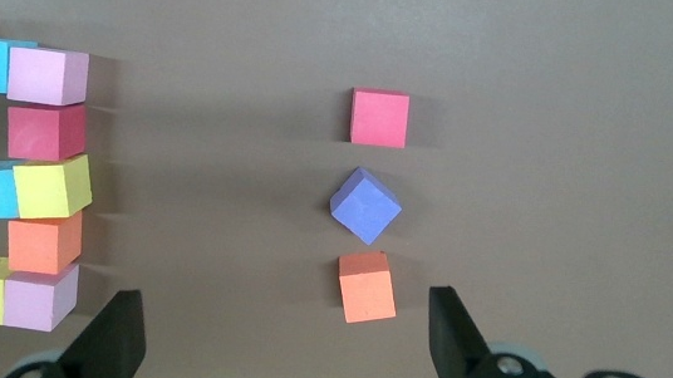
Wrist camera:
gripper opening for the pink block @ (379, 122) (metres) ... 0.061
the pink block @ (379, 122) depth value (metres) ... 0.540
depth to the pink cube @ (47, 77) (metres) ... 0.538
